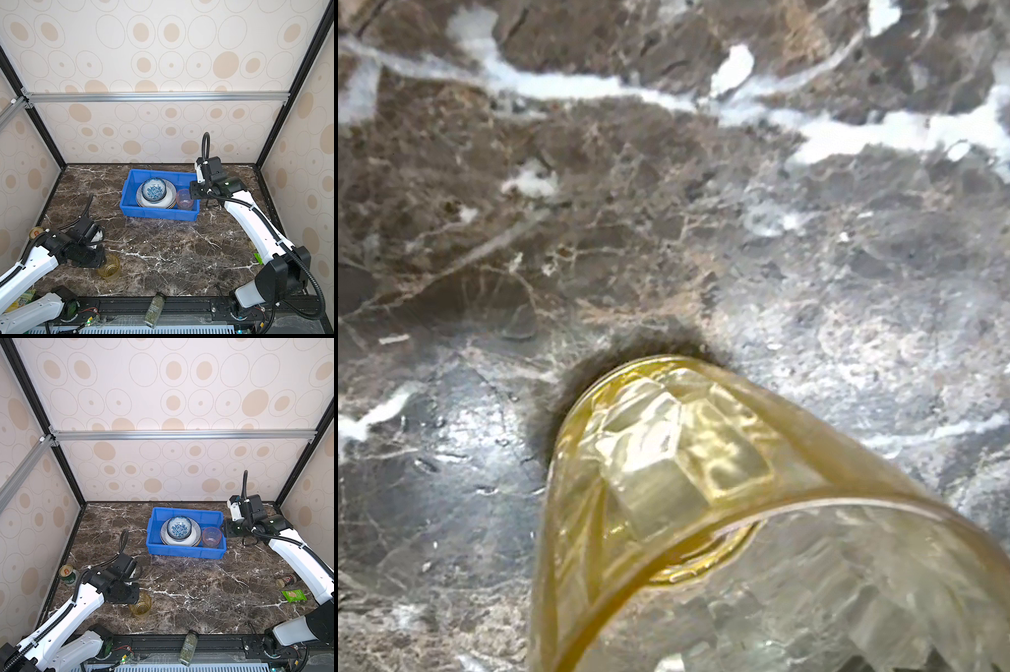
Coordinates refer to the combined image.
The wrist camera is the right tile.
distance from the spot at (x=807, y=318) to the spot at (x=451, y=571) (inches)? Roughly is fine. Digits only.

5

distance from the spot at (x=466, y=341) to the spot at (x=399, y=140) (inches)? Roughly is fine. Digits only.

2

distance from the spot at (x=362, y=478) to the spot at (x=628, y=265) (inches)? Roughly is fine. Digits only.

3

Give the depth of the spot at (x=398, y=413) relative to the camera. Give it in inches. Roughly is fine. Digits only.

7

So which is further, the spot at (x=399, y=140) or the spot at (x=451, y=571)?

spot at (x=451, y=571)

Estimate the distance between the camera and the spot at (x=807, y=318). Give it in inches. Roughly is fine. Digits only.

7

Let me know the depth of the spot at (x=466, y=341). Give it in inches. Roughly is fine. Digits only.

7

